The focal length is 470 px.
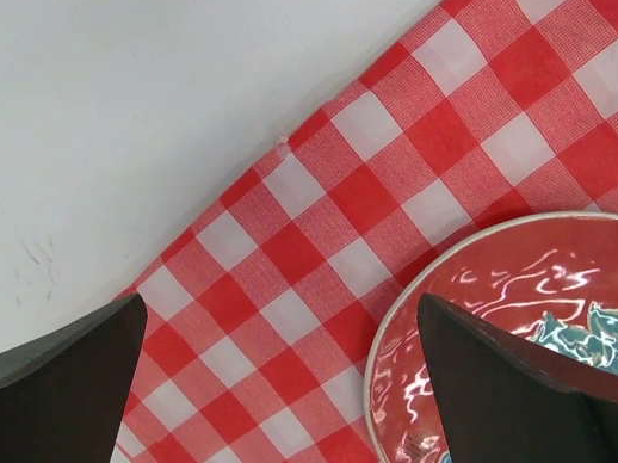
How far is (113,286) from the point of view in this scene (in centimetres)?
33.0

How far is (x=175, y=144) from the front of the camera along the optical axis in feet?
1.012

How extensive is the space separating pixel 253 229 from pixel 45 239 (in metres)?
0.163

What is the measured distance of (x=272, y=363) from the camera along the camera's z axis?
31.3 centimetres

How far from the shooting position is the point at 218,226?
11.81 inches

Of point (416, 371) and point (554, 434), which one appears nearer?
point (554, 434)

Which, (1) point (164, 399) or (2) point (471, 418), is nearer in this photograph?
(2) point (471, 418)

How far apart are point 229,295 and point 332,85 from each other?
148 millimetres

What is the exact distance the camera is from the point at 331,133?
0.908ft

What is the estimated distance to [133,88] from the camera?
0.309 m

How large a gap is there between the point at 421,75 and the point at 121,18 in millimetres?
197

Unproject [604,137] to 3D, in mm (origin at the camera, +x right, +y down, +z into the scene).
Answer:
(161, -51, 264)

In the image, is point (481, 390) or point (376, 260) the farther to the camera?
point (376, 260)

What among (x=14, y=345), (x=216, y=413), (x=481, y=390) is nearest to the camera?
(x=481, y=390)

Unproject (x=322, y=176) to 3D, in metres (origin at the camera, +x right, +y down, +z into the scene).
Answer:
(0.008, -0.033, 0.284)

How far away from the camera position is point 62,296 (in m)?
0.338

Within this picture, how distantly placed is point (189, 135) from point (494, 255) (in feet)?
0.662

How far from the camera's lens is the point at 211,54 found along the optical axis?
29.7 cm

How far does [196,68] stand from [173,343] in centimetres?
18.4

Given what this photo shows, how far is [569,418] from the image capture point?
7.1 centimetres

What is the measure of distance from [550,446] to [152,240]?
0.287 meters

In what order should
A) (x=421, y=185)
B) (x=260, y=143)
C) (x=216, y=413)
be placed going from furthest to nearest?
(x=216, y=413), (x=260, y=143), (x=421, y=185)

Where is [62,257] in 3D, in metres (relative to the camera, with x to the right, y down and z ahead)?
(-0.182, 0.019, 0.334)
